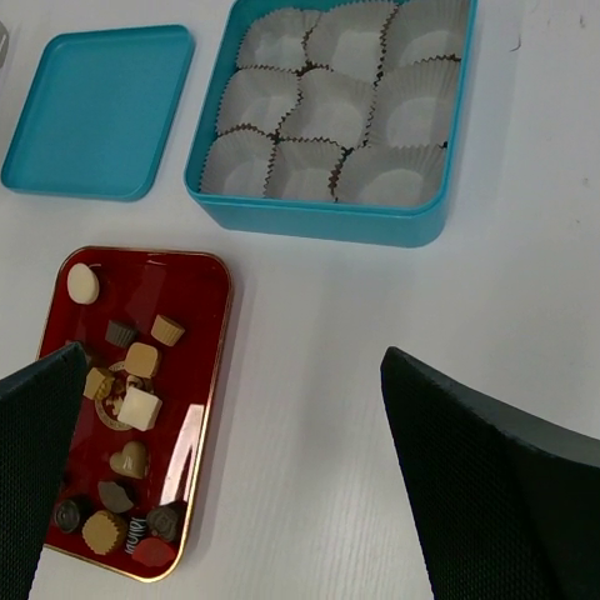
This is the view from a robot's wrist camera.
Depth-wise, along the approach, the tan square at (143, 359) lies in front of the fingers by 13 cm.
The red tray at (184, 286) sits 26 cm from the gripper's fingertips.
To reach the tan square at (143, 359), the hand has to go left.
